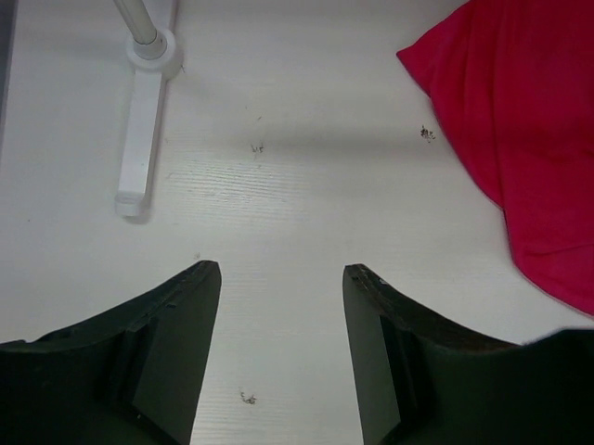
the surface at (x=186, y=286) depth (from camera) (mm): 109
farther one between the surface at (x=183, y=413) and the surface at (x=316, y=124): surface at (x=316, y=124)
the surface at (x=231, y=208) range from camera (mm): 403
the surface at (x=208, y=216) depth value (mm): 400
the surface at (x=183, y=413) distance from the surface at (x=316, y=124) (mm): 364
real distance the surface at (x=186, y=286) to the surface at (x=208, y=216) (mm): 299
